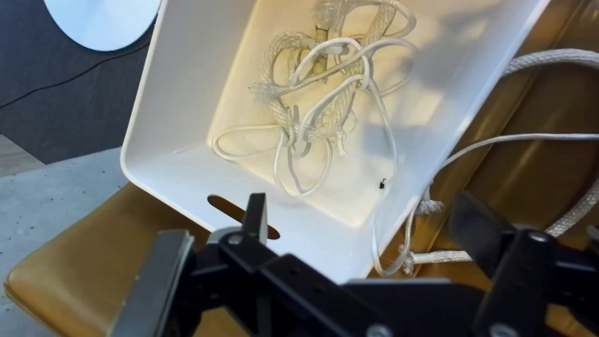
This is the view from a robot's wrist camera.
* **point (227, 153) observed depth:** 505 mm
* **distance from camera to point (188, 117):** 441 mm
* **point (414, 18) farther than point (522, 302) by:** 311 mm
